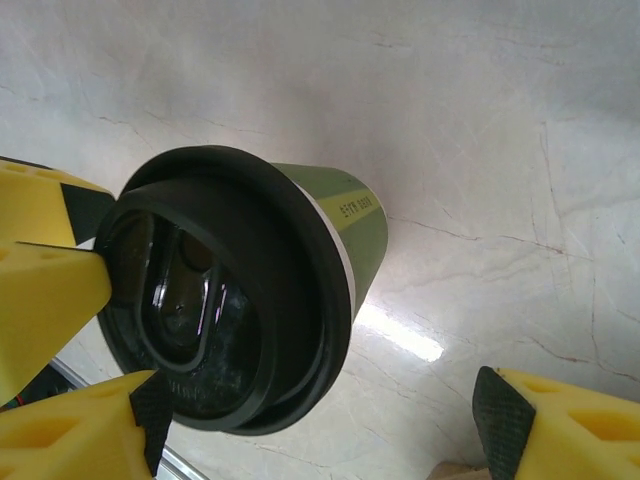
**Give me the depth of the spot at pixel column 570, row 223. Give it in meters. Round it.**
0.17 meters

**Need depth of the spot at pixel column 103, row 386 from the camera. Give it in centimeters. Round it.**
8 centimeters

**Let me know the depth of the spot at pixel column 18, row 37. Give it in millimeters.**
281 millimeters

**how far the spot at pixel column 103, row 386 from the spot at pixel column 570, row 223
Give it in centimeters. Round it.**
19 centimeters

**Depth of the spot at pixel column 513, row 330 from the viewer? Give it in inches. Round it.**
8 inches

